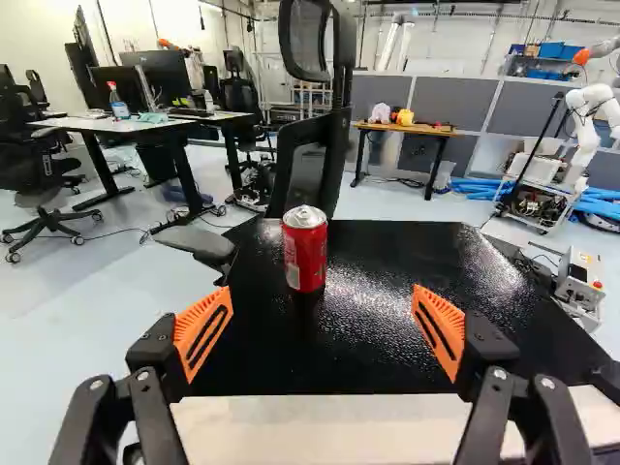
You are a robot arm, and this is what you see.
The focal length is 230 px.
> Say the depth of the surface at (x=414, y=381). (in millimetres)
231mm.
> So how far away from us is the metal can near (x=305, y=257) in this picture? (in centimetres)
28.0cm.
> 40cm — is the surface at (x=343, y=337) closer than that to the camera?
Yes.
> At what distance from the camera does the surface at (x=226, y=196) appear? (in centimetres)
252.0cm.
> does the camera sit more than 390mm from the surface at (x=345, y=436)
No.
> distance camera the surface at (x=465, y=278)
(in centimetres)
36.1cm.
